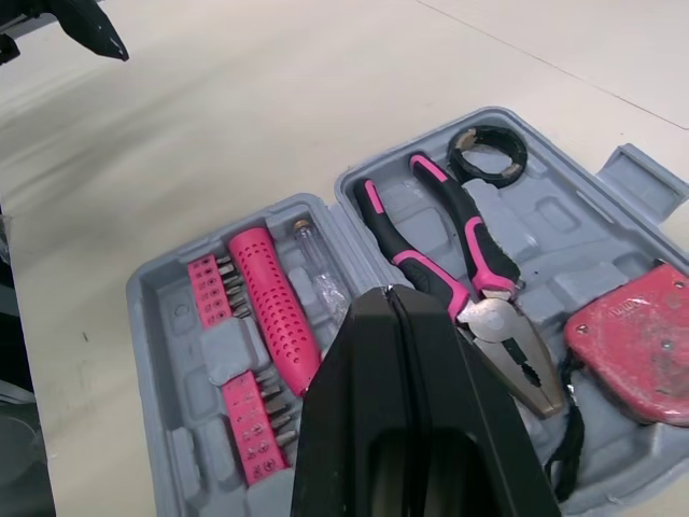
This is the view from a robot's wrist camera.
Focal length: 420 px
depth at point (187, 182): 31.1 cm.
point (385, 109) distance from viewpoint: 32.3 cm.
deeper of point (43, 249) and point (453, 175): Point (43, 249).
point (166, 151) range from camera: 33.8 cm.
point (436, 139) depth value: 26.0 cm.
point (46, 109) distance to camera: 41.7 cm.
